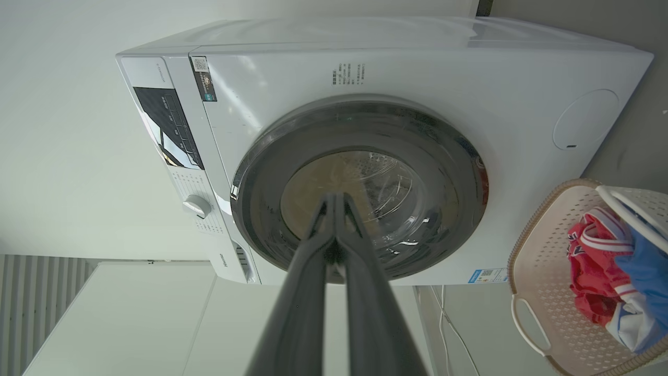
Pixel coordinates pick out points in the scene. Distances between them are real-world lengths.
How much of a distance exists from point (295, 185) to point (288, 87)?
190 millimetres

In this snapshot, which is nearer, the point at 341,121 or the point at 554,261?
the point at 341,121

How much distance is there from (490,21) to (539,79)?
0.442m

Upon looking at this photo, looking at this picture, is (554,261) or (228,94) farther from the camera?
(554,261)

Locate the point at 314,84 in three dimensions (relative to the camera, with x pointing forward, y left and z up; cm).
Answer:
(38.6, 2.6, 15.1)

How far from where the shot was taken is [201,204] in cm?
54.3

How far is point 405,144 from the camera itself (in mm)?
413

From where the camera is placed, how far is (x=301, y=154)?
1.396 ft

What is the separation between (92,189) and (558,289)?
1856 mm

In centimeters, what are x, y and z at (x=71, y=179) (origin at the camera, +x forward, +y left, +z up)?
(122.6, 128.6, 2.7)

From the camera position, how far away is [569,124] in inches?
16.88

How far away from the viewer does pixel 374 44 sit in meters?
0.384

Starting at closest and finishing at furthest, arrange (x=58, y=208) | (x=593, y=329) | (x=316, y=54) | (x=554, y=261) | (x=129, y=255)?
(x=316, y=54) < (x=593, y=329) < (x=554, y=261) < (x=58, y=208) < (x=129, y=255)

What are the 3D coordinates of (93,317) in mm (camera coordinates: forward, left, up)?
(1364, 1318, -734)

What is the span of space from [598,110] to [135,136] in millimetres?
1468

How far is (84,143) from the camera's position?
1.109 metres

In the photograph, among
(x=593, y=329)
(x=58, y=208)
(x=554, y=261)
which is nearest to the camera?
(x=593, y=329)

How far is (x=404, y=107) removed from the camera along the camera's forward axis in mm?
362

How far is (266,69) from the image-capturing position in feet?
1.222

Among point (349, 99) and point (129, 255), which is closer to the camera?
point (349, 99)

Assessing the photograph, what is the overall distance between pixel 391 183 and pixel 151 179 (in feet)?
3.989

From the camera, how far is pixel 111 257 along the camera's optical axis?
1633 mm

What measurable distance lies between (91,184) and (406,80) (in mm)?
1578
